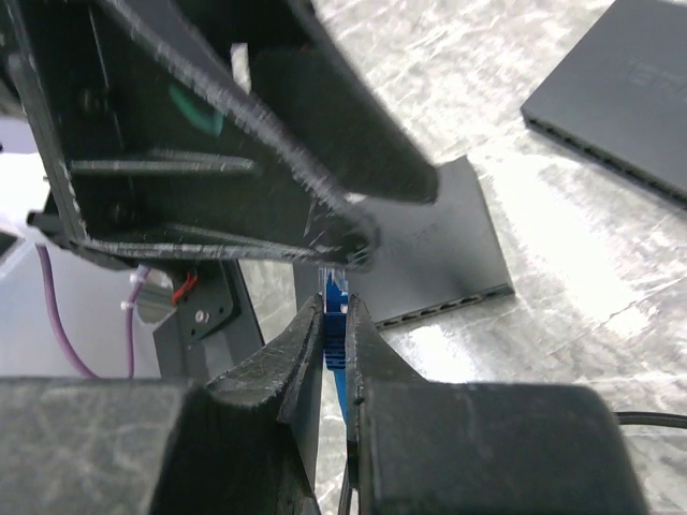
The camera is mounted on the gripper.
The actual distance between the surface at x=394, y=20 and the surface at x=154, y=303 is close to 38.8 cm.
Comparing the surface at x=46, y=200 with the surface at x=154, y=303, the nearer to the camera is the surface at x=46, y=200.
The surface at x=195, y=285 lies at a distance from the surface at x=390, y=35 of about 31.5 cm.
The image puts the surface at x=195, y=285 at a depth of 43.0 cm.
